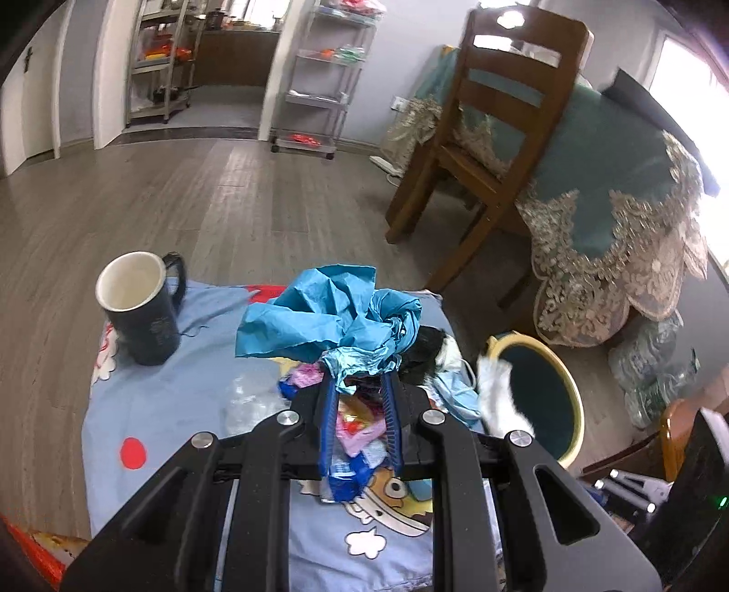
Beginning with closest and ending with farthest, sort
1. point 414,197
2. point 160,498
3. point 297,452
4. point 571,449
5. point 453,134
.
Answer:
point 160,498
point 297,452
point 571,449
point 453,134
point 414,197

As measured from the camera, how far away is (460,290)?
0.948 meters

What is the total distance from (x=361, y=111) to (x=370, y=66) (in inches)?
11.76

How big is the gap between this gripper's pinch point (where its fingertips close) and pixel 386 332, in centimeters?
3.1

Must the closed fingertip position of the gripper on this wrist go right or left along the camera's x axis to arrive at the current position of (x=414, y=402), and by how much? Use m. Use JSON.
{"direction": "right", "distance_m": 0.018}

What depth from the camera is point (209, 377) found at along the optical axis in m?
0.281

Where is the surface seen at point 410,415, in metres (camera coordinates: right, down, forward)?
(0.015, 0.036, 0.081)

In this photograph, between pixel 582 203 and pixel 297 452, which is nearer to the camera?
pixel 297 452

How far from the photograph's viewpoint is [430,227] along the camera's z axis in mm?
1192

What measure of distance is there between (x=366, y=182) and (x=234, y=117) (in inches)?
49.39

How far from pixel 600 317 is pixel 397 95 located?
156.9 centimetres

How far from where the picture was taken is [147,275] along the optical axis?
0.730 ft

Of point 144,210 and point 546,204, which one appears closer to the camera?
point 546,204

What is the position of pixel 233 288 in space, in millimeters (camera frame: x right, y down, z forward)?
(-177, -14, 362)

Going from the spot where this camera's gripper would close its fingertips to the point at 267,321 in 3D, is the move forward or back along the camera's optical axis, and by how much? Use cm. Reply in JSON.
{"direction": "back", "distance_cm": 3.2}

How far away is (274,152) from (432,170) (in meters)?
0.912

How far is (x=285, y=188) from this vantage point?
3.458ft

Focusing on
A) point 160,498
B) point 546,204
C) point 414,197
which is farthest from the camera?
point 414,197

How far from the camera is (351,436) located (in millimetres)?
235

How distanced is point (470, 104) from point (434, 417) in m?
0.792

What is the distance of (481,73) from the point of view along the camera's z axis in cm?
49.7

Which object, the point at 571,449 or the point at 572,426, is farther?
the point at 572,426

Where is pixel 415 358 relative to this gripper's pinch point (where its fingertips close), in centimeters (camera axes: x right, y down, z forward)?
(4.9, 1.9, 11.7)

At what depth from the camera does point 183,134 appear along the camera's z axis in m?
1.238

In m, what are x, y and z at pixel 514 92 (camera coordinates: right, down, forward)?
(0.337, -0.454, 0.423)

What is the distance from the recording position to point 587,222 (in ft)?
1.193

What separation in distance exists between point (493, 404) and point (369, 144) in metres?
1.744
